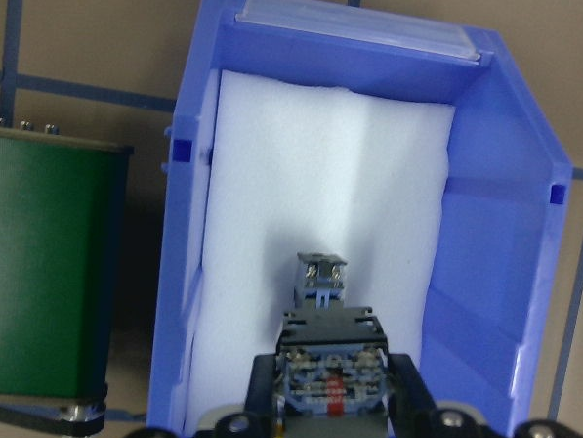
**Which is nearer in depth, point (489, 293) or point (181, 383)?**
Point (181, 383)

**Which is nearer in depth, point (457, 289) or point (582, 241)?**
Point (457, 289)

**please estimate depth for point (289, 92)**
31.4 cm

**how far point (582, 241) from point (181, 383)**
35.4 cm

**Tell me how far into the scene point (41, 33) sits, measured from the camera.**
31.8 cm

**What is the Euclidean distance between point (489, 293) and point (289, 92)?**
18.4 cm

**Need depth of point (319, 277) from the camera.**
29.4 cm

